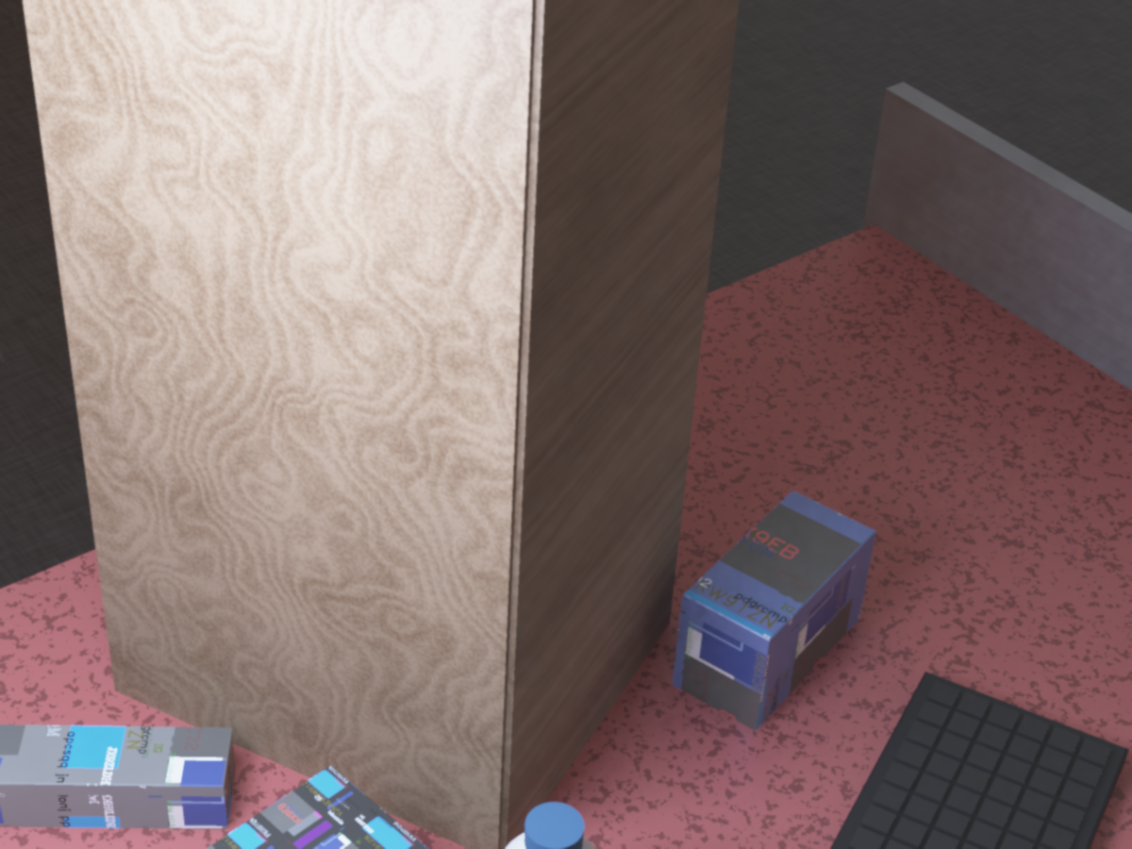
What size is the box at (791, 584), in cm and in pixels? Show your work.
Actual span ≈ 15.0 cm
Edge pixels: (689, 694), (852, 520)
Span in pixels = √((852 - 689)² + (694 - 520)²) = 238 px
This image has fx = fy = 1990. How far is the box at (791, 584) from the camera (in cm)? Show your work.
Depth = focal length · actual span / span in pixels = 1990 · 15.0 / 238 = 125.4 cm
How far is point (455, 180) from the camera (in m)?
0.863
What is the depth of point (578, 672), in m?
1.134
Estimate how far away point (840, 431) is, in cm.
144.6
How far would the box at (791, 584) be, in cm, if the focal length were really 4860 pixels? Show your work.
Depth = focal length · actual span / span in pixels = 4860 · 15.0 / 238 = 306.3 cm
